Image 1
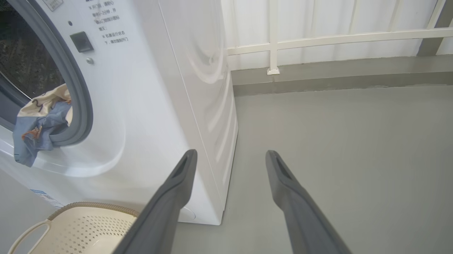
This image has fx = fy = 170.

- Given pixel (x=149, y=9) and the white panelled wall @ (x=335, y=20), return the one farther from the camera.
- Measured from the camera, the farther of pixel (x=149, y=9) and the white panelled wall @ (x=335, y=20) is the white panelled wall @ (x=335, y=20).
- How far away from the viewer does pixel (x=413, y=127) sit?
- Looking through the camera, pixel (x=413, y=127) is about 638 millimetres away.
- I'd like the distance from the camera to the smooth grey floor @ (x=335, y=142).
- The image puts the smooth grey floor @ (x=335, y=142) at a depth of 651 millimetres.
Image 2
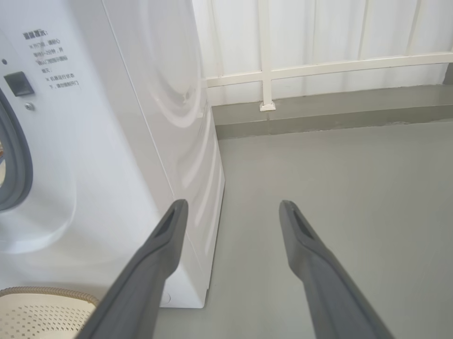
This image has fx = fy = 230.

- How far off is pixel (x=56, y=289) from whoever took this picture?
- Measured from the camera, pixel (x=56, y=289) is 396 millimetres away.
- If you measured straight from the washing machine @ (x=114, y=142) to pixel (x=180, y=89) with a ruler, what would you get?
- The washing machine @ (x=114, y=142) and pixel (x=180, y=89) sit about 218 millimetres from each other.
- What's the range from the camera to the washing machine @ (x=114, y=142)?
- The washing machine @ (x=114, y=142) sits 236 millimetres from the camera.
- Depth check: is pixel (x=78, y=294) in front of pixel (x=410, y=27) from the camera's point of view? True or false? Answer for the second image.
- True.
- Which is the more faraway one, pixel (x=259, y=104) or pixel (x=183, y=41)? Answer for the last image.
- Between pixel (x=183, y=41) and pixel (x=259, y=104), the one that lies farther from the camera is pixel (x=259, y=104).
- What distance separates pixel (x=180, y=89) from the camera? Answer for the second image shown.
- Pixel (x=180, y=89) appears at a camera distance of 420 millimetres.
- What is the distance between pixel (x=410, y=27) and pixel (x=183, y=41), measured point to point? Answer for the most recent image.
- The distance of pixel (x=410, y=27) from pixel (x=183, y=41) is about 1066 millimetres.
